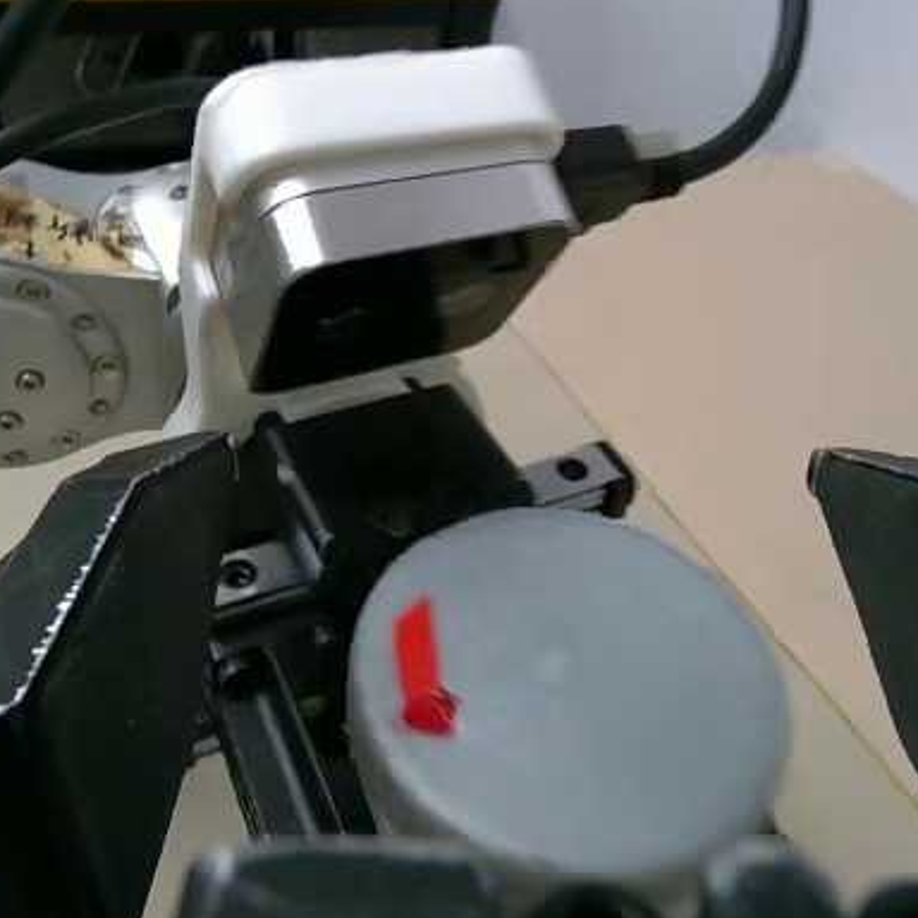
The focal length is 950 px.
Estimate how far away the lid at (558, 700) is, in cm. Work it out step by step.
Actual span ≈ 4.9 cm
Edge pixels: (349, 648), (785, 757)
Span in pixels = √((785 − 349)² + (757 − 648)²) = 449 px
Depth = focal length × actual span ÷ span in pixels = 950 × 4.9 ÷ 449 = 10.4 cm
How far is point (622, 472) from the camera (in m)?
0.170
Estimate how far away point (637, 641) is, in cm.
11.0
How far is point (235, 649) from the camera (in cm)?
13.8
